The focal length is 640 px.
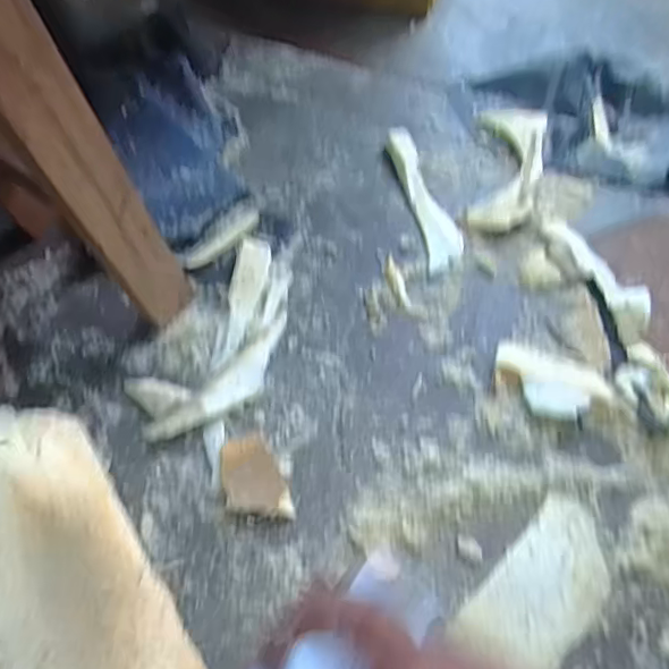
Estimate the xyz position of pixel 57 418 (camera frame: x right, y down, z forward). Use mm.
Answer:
(-157, 48, 361)

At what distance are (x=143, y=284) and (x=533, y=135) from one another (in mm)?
520

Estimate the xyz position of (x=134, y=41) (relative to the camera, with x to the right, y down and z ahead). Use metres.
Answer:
(-0.276, -0.405, 0.880)

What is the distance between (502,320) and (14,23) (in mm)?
507

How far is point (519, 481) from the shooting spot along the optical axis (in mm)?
580

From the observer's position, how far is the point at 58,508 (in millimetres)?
306

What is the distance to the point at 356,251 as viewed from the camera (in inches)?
28.90

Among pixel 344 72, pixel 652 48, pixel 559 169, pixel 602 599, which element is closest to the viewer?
pixel 602 599

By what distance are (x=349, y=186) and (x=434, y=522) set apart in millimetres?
423

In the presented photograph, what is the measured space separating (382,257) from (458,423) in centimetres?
21.5

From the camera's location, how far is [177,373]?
25.14 inches

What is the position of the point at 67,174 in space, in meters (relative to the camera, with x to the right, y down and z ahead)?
(-0.193, -0.116, 0.462)

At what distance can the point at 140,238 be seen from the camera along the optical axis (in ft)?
1.850

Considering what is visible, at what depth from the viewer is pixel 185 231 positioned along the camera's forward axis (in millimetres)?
739

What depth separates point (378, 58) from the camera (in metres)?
1.176

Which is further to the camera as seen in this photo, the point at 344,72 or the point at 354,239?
the point at 344,72

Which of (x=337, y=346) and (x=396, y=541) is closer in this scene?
(x=396, y=541)

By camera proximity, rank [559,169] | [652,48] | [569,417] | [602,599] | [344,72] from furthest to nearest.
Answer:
[652,48]
[344,72]
[559,169]
[569,417]
[602,599]

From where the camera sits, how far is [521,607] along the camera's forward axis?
1.697ft

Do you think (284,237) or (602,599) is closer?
(602,599)

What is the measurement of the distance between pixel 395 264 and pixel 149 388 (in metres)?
0.298

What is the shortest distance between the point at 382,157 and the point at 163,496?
1.615ft

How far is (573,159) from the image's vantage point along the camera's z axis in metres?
0.810
